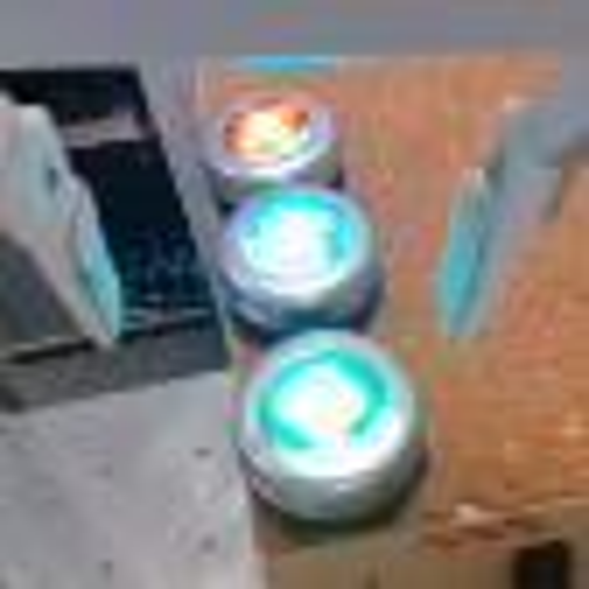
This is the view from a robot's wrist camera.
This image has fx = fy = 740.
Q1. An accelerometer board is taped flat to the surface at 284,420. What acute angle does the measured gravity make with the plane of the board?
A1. 86 degrees.

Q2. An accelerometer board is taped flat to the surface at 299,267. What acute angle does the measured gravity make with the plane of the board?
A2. 75 degrees.

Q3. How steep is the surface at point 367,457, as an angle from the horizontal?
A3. 26 degrees.

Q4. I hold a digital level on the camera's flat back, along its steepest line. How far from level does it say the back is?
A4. 39 degrees.

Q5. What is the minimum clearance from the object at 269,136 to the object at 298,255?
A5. 1.6 centimetres.

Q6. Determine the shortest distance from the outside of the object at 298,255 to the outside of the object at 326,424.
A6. 1.5 centimetres.

